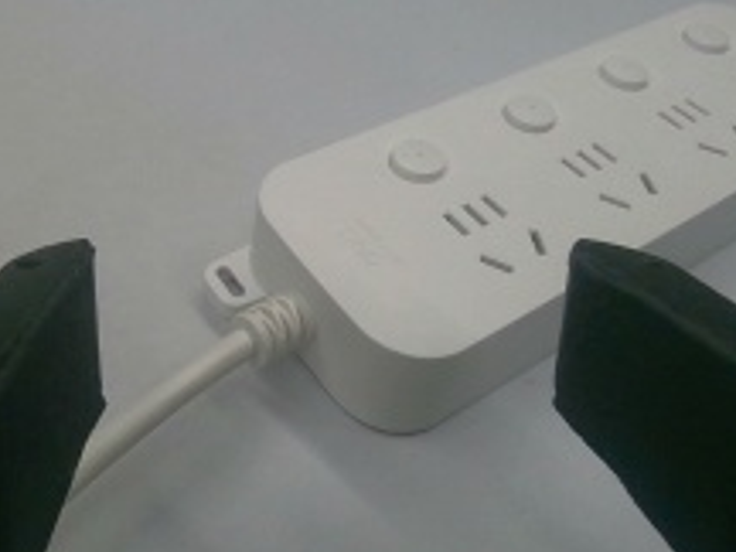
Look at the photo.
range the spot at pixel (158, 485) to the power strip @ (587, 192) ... 13 cm
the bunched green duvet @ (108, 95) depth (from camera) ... Bunched green duvet not found
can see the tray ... No
